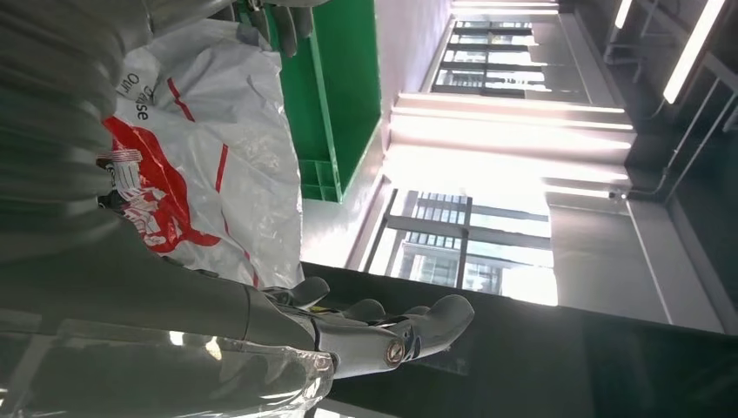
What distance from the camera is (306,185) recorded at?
54.7 centimetres
